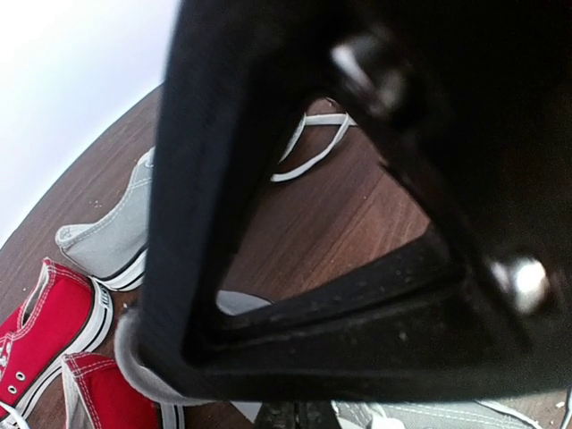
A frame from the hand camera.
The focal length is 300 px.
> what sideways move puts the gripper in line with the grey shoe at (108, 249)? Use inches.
5.5 inches to the left.
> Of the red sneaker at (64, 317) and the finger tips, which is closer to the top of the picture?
The red sneaker at (64, 317).
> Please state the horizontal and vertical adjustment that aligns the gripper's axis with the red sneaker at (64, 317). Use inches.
6.8 inches to the left, then 1.9 inches down.
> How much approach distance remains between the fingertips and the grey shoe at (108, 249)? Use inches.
4.1 inches.
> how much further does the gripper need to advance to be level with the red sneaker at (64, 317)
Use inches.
2.5 inches.
